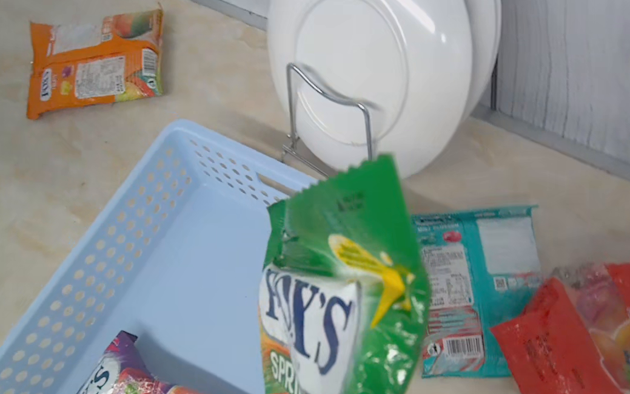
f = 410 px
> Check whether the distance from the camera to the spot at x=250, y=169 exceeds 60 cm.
nope
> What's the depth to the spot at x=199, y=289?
It's roughly 40.7 cm from the lens.
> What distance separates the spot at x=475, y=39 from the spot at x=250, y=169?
It comes to 21.3 cm.
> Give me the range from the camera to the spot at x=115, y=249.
Depth: 38.2 cm.
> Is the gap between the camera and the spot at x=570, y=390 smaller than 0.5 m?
yep
